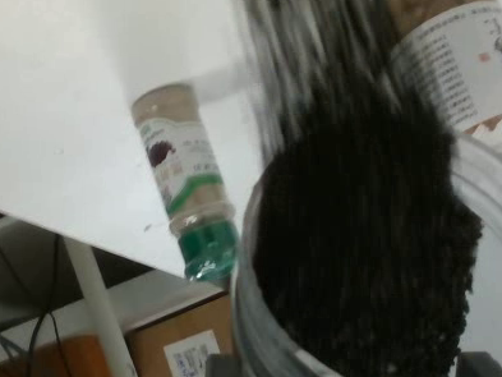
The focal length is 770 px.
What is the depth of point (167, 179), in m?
0.418
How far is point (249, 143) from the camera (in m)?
0.542
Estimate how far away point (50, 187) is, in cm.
49.7
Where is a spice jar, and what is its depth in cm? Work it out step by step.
Position in the image: (166, 113)
Endpoints: (158, 88), (221, 278)
Apparent span = sqrt((221 - 158)^2 + (278 - 88)^2) = 200 px
True span ≈ 10.9 cm
Depth = focal length * true span / apparent span = 770 * 10.9 / 200 = 42.0 cm
